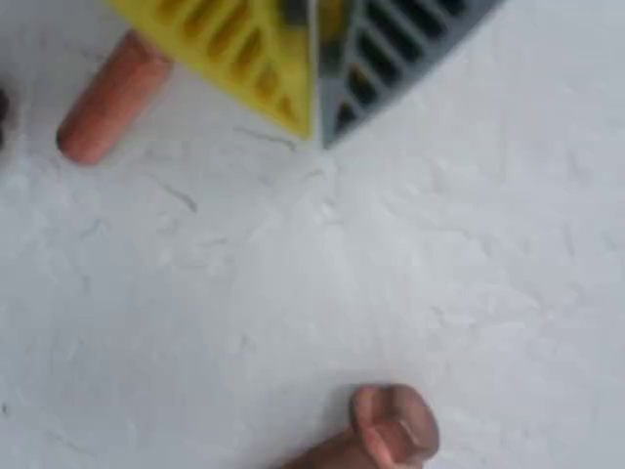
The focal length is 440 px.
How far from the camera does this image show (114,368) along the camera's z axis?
150 mm

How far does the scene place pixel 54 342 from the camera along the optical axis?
0.494ft

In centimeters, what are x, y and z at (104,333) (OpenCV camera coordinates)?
(-7.0, 3.4, 15.0)

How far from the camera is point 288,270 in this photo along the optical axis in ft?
0.487

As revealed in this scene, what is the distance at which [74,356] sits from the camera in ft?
0.494

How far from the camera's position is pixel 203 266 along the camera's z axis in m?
0.149

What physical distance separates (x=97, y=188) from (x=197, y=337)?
0.061 m

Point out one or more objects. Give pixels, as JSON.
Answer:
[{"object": "bolt", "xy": [394, 428]}]

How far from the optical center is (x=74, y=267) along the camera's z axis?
0.493 ft

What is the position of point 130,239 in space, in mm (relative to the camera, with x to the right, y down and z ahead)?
(-61, 2, 150)

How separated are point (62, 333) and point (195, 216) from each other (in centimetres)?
6.0

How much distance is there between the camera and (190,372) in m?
0.150

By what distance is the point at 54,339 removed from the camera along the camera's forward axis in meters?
0.151

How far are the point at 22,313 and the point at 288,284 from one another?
0.299 ft

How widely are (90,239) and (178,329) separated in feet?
0.140
